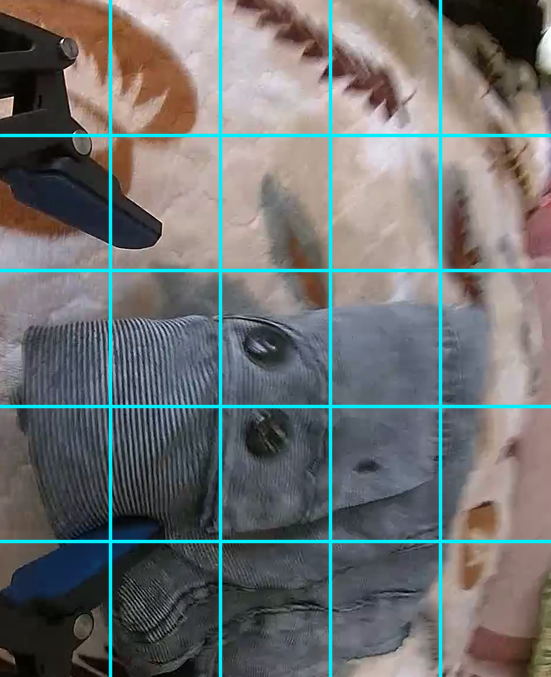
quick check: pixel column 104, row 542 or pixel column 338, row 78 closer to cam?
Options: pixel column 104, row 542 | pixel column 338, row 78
pixel column 104, row 542

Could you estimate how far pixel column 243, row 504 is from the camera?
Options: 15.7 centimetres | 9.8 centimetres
9.8 centimetres

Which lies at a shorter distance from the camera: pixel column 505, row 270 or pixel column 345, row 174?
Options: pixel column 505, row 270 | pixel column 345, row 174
pixel column 345, row 174

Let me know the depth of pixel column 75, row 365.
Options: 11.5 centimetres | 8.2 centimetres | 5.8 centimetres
8.2 centimetres

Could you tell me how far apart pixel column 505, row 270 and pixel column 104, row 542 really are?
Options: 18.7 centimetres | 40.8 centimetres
40.8 centimetres

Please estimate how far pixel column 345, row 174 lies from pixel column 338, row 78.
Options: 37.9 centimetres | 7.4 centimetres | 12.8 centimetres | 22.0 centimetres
7.4 centimetres

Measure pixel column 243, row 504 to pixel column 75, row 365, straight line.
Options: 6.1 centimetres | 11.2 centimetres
6.1 centimetres

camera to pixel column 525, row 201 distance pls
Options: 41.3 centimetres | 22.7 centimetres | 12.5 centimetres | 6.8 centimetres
41.3 centimetres

